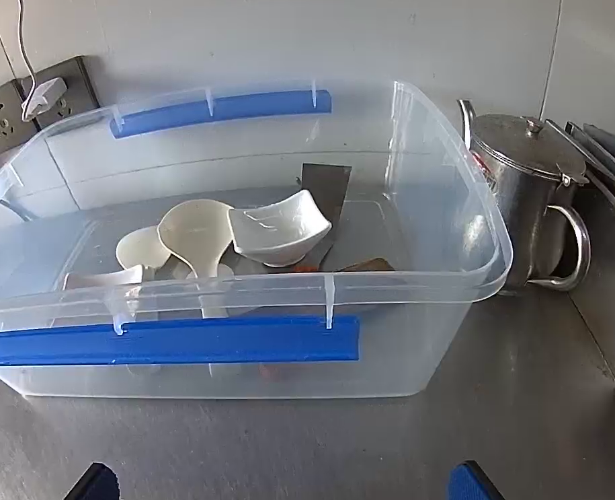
**Question:** How far off is the steel kettle from whoever took this picture? (Unit: metres) Round it. Leave out the unit. Answer "missing" if you can't see it.
**Answer:** 0.28

**Question:** Estimate the camera's range to the point at (579, 147). (Unit: metres) Round it. Leave out the unit.
**Answer:** 0.35

